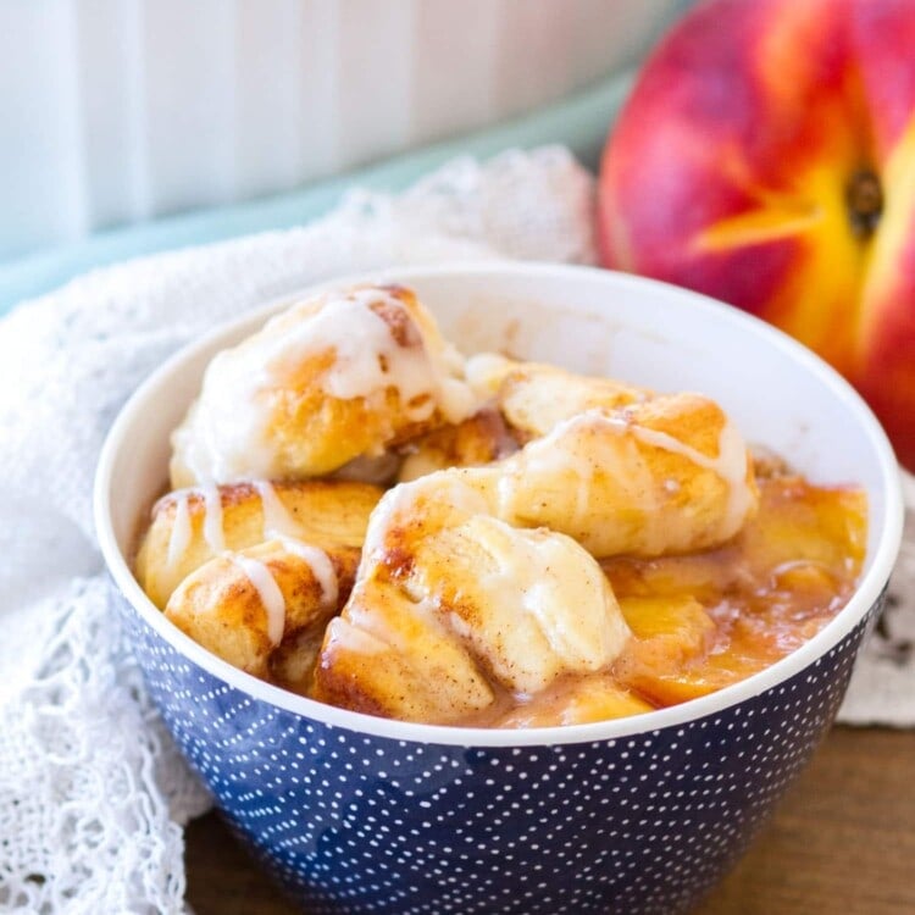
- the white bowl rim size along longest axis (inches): 4.8
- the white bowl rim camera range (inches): 12.4
